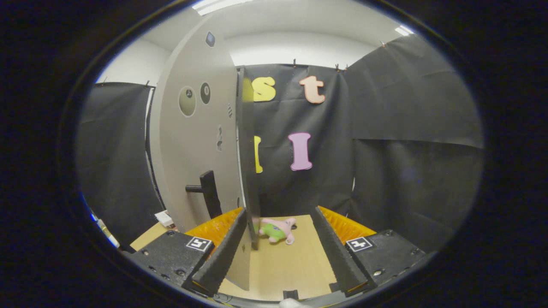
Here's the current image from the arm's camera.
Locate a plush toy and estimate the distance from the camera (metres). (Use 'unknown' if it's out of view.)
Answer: (277, 229), 0.647 m
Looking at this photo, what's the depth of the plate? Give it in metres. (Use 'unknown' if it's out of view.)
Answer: unknown
